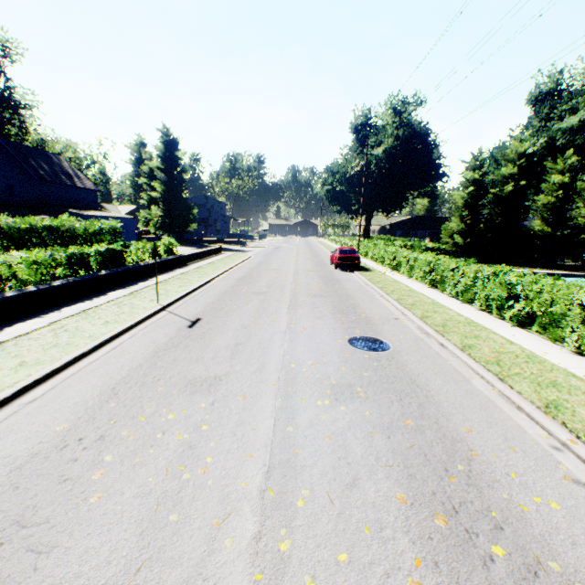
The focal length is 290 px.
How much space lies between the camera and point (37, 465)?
3.60 meters

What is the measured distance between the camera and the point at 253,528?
2.95 meters

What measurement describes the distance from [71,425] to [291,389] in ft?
11.3

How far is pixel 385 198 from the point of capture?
49.1 m

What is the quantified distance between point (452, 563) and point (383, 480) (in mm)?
974

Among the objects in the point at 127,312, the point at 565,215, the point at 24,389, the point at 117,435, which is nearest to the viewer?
the point at 117,435

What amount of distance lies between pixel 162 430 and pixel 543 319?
10379 millimetres

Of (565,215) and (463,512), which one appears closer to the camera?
(463,512)

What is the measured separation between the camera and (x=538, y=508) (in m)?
3.32

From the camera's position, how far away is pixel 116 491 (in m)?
3.29

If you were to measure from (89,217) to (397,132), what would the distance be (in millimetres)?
42111

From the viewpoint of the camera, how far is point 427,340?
27.7ft

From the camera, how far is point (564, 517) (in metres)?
3.22

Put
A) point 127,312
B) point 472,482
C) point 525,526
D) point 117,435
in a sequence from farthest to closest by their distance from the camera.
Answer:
point 127,312
point 117,435
point 472,482
point 525,526

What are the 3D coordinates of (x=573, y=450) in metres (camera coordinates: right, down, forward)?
(4.08, 2.29, 4.24)

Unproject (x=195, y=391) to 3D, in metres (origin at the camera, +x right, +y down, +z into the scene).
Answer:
(-1.77, 1.80, 5.31)

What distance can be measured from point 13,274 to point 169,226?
3561 centimetres

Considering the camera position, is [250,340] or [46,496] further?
[250,340]

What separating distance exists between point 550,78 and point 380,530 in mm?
64286

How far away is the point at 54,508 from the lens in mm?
3068

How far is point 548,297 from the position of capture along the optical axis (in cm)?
855

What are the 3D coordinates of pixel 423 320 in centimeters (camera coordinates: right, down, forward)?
(447, 95, 996)

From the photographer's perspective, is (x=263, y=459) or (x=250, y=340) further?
(x=250, y=340)
